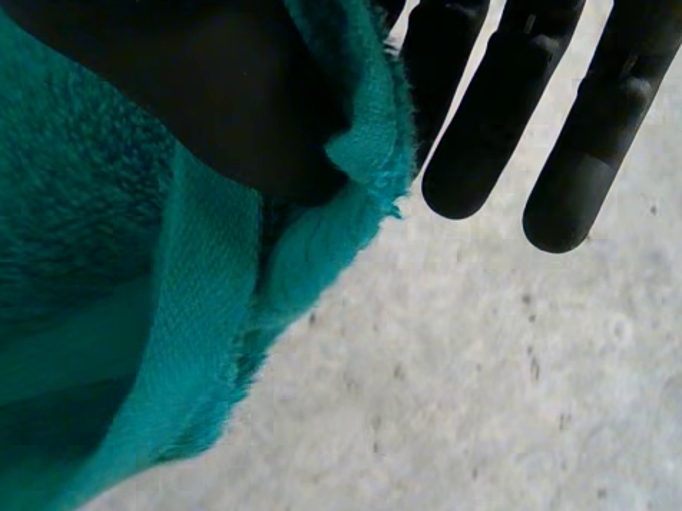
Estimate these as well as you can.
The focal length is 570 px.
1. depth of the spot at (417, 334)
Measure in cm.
61.2
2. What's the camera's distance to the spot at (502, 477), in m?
0.620
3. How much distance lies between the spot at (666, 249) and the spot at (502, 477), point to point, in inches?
15.7
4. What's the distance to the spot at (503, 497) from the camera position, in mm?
617
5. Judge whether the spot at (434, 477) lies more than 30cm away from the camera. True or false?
true
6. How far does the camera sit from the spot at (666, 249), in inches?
29.7
